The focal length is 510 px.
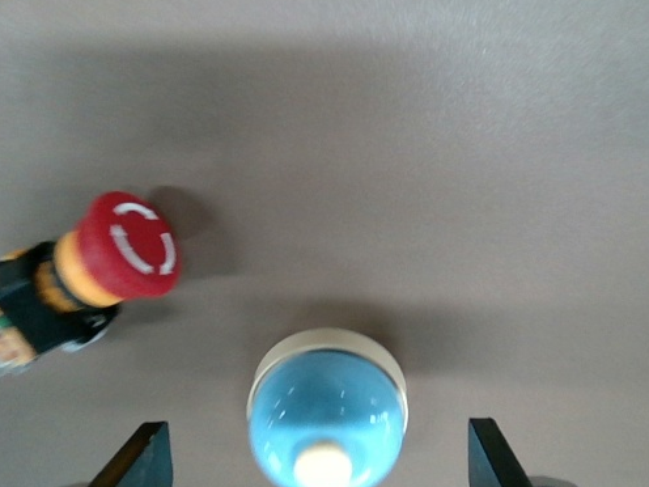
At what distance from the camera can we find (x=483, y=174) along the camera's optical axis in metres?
0.17

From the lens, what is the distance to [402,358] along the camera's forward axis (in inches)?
7.91

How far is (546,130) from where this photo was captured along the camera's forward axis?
16.7cm

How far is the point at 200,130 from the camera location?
0.577ft

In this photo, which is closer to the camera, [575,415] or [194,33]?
[194,33]

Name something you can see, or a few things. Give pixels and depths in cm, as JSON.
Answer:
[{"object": "bell", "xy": [327, 415], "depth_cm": 17.3}]

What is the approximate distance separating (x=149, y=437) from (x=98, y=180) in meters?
0.09

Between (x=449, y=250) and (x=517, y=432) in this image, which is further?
(x=517, y=432)

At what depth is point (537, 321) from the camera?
191mm

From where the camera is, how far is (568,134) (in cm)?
16.7

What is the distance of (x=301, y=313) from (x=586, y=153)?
118 millimetres

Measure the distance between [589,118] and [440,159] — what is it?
5.1 centimetres

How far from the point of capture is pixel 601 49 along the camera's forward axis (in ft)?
0.52

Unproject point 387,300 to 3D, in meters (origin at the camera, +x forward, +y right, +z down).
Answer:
(0.192, 0.024, 0.022)

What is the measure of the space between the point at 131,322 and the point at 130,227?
5.1cm

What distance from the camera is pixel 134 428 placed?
8.68 inches

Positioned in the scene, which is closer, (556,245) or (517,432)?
(556,245)

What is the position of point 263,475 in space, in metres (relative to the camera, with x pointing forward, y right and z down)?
(0.224, -0.027, 0.103)
